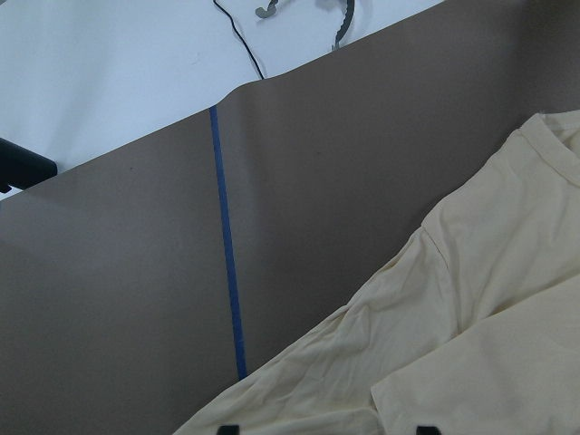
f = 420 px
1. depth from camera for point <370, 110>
The camera is 17.0in from point <370, 110>.
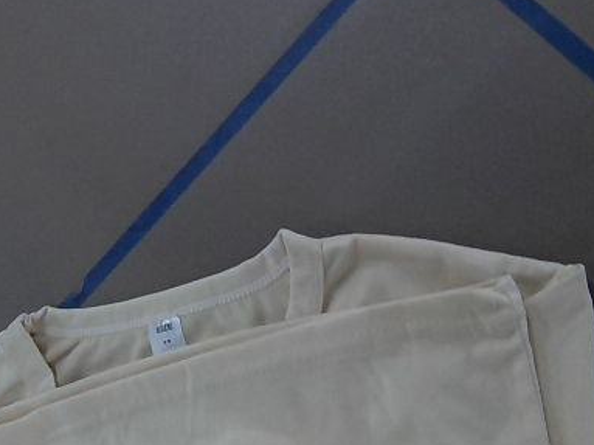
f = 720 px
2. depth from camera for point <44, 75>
The camera is 16.6in from point <44, 75>.
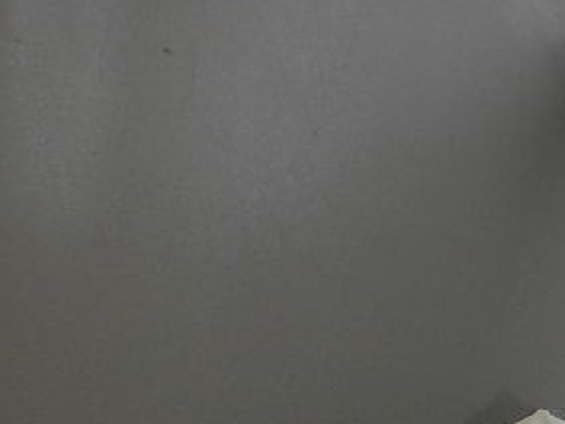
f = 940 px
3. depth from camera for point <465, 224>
The camera is 16.2in from point <465, 224>.
